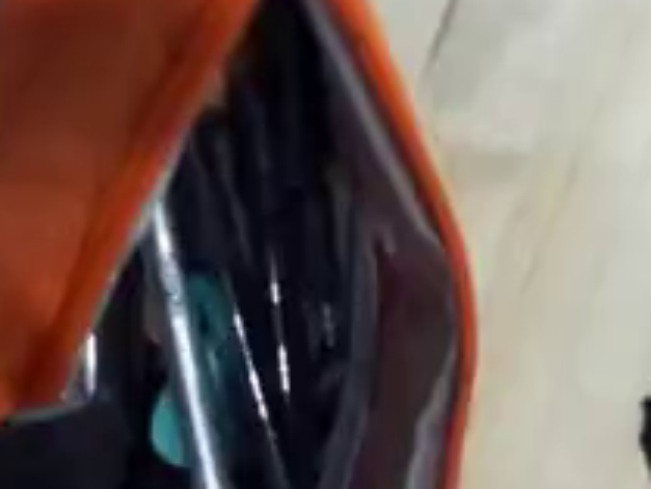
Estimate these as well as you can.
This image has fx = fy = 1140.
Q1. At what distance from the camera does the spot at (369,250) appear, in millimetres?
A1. The depth is 282 millimetres.

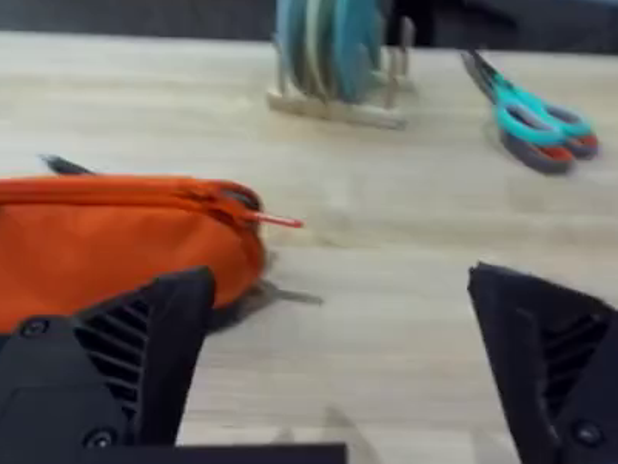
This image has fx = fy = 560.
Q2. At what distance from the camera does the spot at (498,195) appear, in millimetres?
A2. The depth is 445 millimetres.

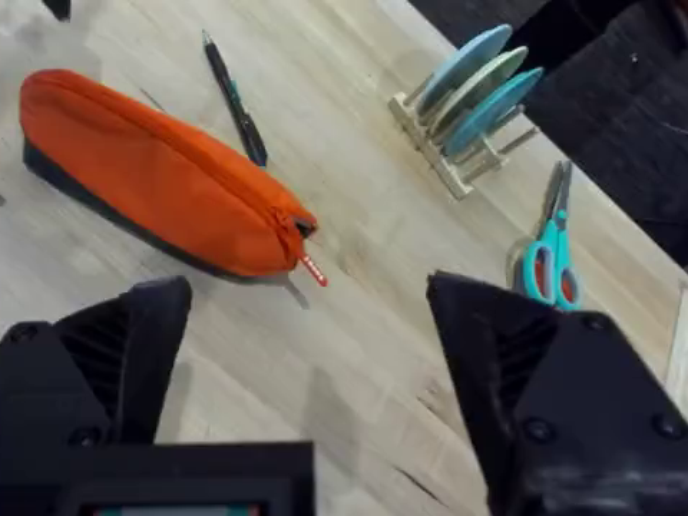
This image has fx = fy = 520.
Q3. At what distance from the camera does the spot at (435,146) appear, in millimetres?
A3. The depth is 545 millimetres.

